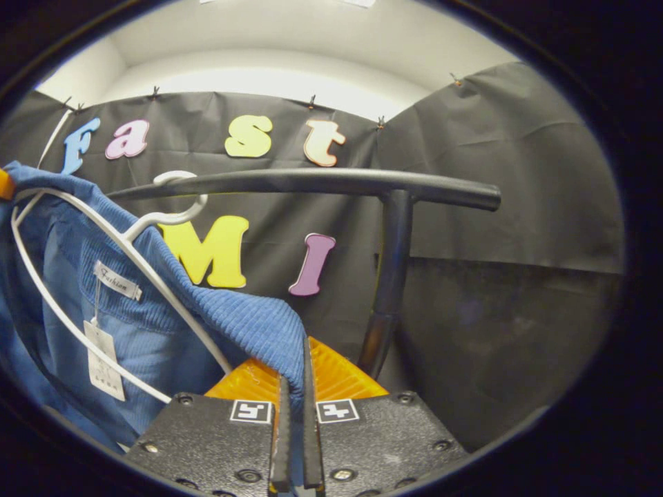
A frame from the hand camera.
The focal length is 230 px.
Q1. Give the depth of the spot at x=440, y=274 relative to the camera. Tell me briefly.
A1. Close to 65.6 cm.

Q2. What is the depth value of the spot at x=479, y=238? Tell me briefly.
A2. Around 52.6 cm.

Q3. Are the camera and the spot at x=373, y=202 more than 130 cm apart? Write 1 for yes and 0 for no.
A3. 0

